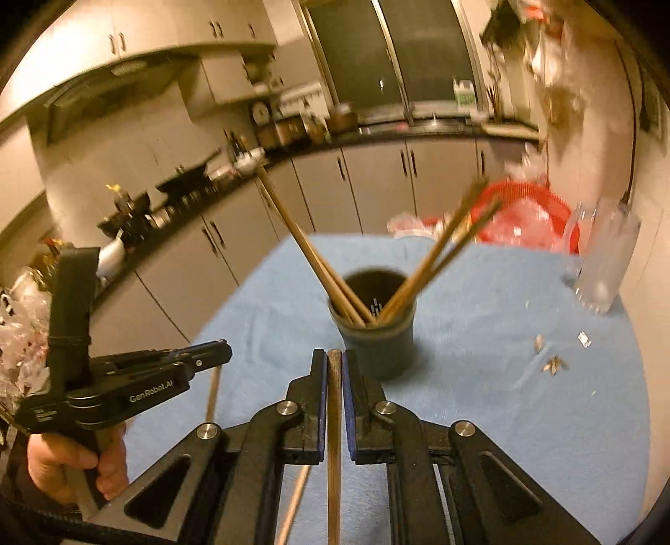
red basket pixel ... column 523, row 214
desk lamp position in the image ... no desk lamp in this image
